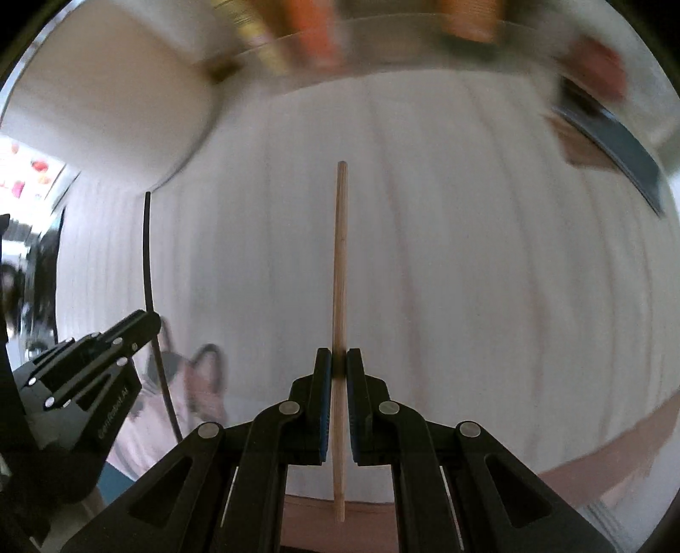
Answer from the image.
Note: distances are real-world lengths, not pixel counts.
Question: Please give distance of pixel [174, 301] from pixel [407, 176]. Answer in a sentence.
Answer: The 3D distance between pixel [174, 301] and pixel [407, 176] comes to 7.5 inches.

Question: Does pixel [391, 103] or pixel [300, 408] sit farther from the camera? Answer in a sentence.
Answer: Between pixel [391, 103] and pixel [300, 408], the greater distance from the camera belongs to pixel [391, 103].

Question: In this photo, does pixel [321, 107] lie less than 3 inches from the point the shot was taken from? (yes/no)
Answer: No

Question: Is pixel [222, 234] or is pixel [407, 176] the farther one from the camera? Answer in a sentence.
Answer: Between pixel [407, 176] and pixel [222, 234], the one that lies farther from the camera is pixel [222, 234].

Question: Kindly provide the distance between pixel [300, 408] and pixel [391, 103]. Answer in a sentence.
Answer: The straight-line distance between pixel [300, 408] and pixel [391, 103] is 7.4 inches.

Question: How far into the scene is pixel [170, 444], counting from the camera? Answer in a sentence.
Answer: The distance from the camera to pixel [170, 444] is 6.9 inches.

